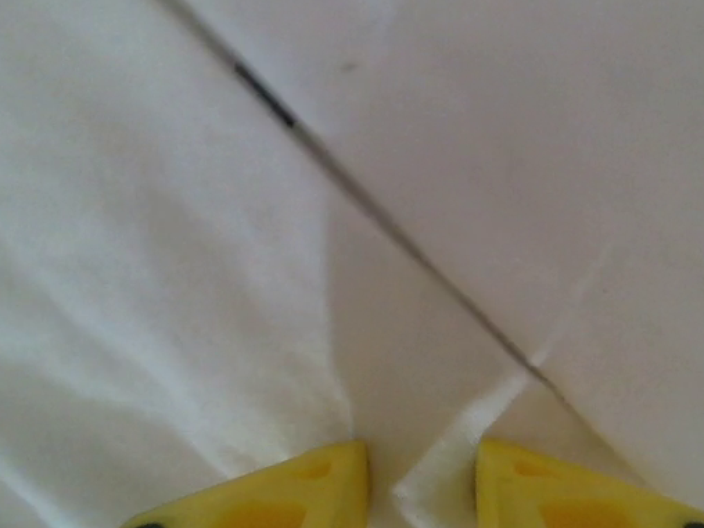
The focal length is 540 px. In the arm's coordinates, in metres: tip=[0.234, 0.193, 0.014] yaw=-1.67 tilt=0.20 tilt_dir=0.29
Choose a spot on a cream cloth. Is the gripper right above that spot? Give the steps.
Cream cloth: pixel (449, 481)
Spot straight below the gripper: (422, 460)
Gap right in the image ≈ 0.004 m
Gap up in the image ≈ -0.005 m
Image right, in the arm's axes = (cos(yaw), sin(yaw)) = (cos(-1.67), sin(-1.67)) = (-0.099, -0.995)
Image up, in the arm's axes = (-sin(yaw), cos(yaw)) = (0.995, -0.099)
Move = gap right × image right + gap up × image up = 0.004 × (-0.099, -0.995) + (-0.005) × (0.995, -0.099) = (-0.005, -0.003) m
Goal = tip + move = (0.234, 0.193) + (-0.005, -0.003) = (0.229, 0.190) m
Distance to move = √((-0.005)² + (-0.003)²) = 0.006 m
Lined up (within 0.02 m)? 0.006 < 0.02, so yes
